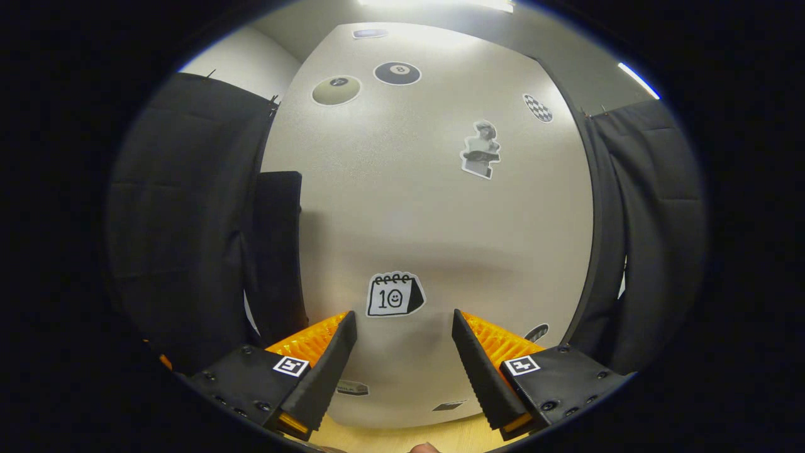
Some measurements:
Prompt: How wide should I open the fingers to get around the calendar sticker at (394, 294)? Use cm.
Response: 4.3

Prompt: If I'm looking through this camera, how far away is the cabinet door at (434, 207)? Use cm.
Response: 14.7

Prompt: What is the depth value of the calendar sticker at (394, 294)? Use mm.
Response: 146

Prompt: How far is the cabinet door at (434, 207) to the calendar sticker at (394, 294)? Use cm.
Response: 8.1

